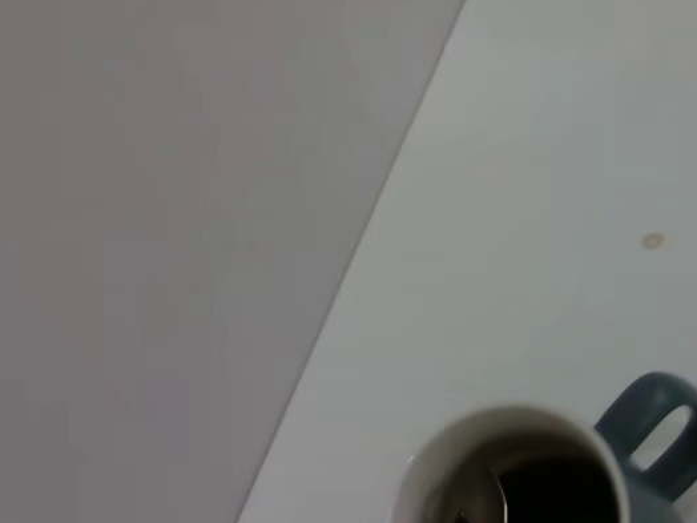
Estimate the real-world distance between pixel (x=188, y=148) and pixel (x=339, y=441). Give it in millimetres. From pixel (x=188, y=148) to pixel (x=339, y=441) it is 162 mm.
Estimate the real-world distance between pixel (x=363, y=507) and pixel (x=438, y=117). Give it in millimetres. From pixel (x=363, y=507) to pixel (x=438, y=117) it is 247 mm.
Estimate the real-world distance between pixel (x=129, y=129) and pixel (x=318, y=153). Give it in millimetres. From pixel (x=129, y=129) to pixel (x=318, y=153) it is 128 mm.
